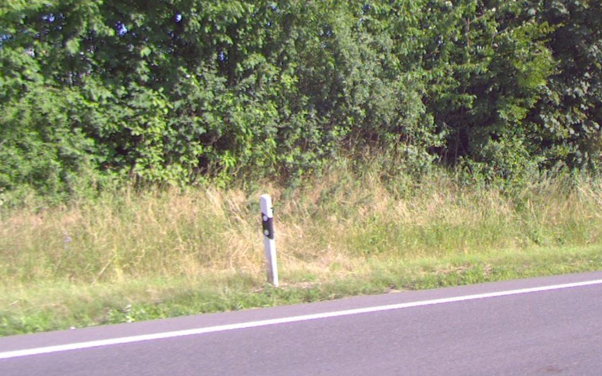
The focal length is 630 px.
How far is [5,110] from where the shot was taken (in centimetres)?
898

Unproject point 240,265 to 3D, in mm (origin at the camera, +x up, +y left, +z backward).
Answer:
(-839, 672, -7291)

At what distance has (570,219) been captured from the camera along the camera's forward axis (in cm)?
1232

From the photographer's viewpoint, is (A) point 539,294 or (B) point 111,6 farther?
(B) point 111,6

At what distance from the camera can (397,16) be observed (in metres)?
12.1

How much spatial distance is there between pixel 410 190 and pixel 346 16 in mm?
3448

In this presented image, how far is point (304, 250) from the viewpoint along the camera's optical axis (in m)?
9.59

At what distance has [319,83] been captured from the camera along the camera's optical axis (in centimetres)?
1205

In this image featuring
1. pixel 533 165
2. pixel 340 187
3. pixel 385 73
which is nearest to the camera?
pixel 340 187

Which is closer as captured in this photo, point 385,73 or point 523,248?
point 523,248

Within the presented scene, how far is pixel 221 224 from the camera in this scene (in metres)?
9.22

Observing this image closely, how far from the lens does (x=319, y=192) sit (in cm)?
1068

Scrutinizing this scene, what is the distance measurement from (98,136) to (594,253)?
8294mm

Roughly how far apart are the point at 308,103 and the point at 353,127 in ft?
5.90

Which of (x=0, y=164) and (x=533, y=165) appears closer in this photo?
(x=0, y=164)

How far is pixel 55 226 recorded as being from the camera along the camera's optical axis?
8909mm

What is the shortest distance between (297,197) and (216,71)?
273 cm

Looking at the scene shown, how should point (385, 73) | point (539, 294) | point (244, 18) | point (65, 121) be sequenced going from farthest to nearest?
point (385, 73), point (244, 18), point (65, 121), point (539, 294)

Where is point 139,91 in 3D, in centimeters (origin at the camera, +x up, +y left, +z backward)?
(146, 254, -1014)

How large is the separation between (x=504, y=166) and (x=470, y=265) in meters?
5.48

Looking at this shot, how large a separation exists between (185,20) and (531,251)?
655cm

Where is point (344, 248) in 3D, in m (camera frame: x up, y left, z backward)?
(-0.89, -0.69, -9.82)

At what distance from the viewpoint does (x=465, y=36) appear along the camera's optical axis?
13.9 meters
